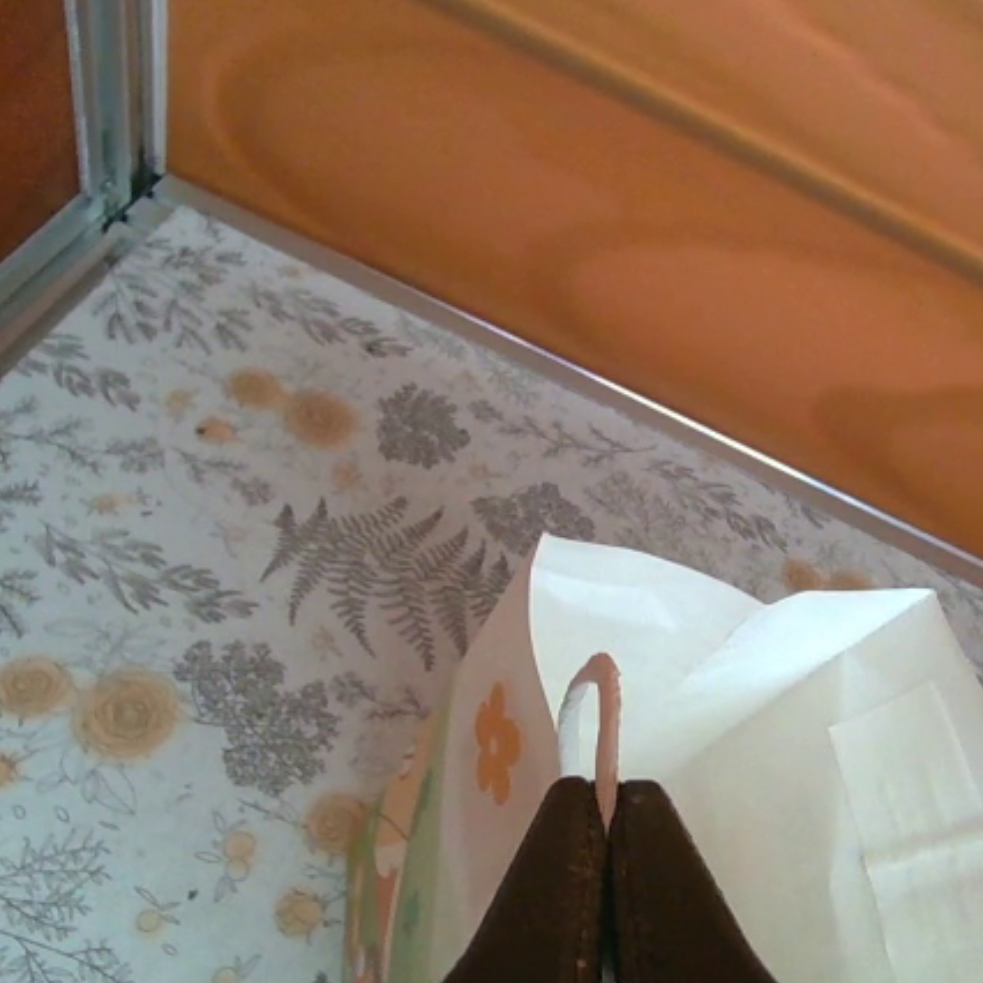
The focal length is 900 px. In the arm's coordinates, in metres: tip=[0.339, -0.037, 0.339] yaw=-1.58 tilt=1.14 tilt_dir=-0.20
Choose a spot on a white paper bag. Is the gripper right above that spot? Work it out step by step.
White paper bag: pixel (820, 815)
Spot straight below the gripper: below the image
Gap right in the image ≈ 0.108 m
Gap up in the image ≈ 0.047 m
Image right, in the arm's axes = (cos(yaw), sin(yaw)) = (cos(-1.58), sin(-1.58)) = (-0.009, -1.000)
Image up, in the arm's axes = (-sin(yaw), cos(yaw)) = (1.000, -0.009)
Move = gap right · image right + gap up · image up = 0.108 · (-0.009, -1.000) + 0.047 · (1.000, -0.009) = (0.046, -0.108) m
Target = tip + move = (0.339, -0.037) + (0.046, -0.108) = (0.385, -0.145) m
Length of the move = √(0.046² + (-0.108)²) = 0.117 m
Lined up (within 0.02 m)? 0.117 ≥ 0.02, so no
